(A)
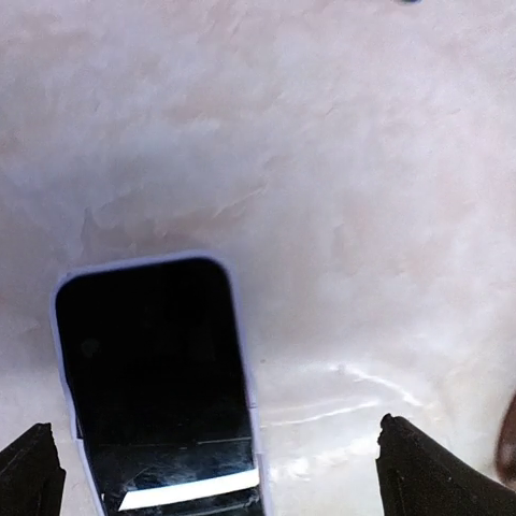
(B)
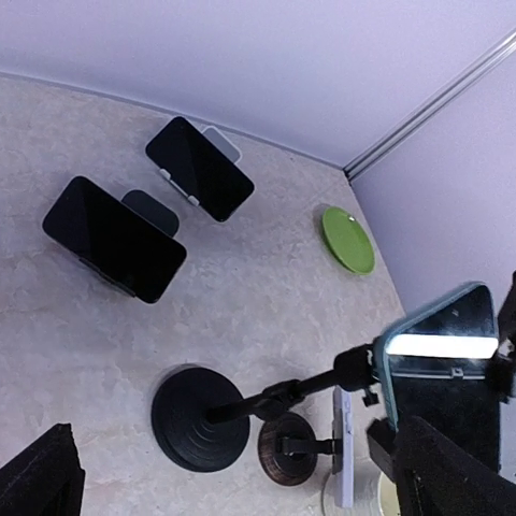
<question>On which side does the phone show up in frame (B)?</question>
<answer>Left</answer>
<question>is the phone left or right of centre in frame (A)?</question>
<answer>Left</answer>
